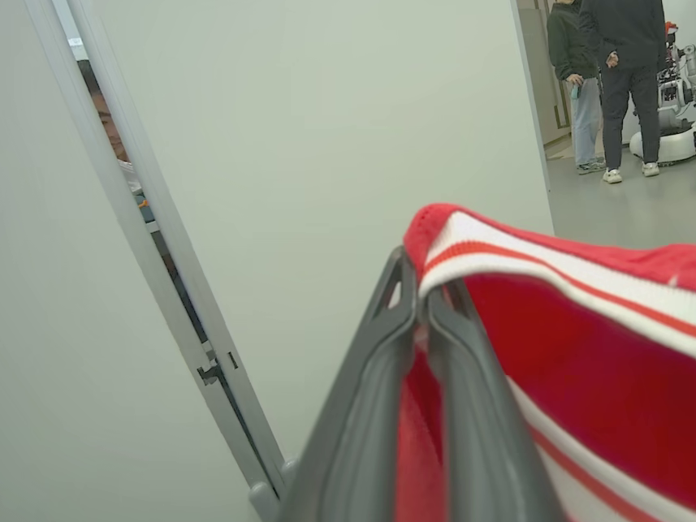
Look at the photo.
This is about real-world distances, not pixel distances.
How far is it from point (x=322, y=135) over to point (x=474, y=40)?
38.6 cm
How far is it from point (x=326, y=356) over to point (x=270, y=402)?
13.4 cm
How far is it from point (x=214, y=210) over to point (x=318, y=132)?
23.2 cm
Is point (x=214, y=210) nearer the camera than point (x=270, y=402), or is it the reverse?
point (x=214, y=210)
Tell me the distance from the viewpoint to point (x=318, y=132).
74.4 cm
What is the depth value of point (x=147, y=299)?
69.4 cm
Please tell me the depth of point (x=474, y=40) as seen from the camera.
77.5 cm
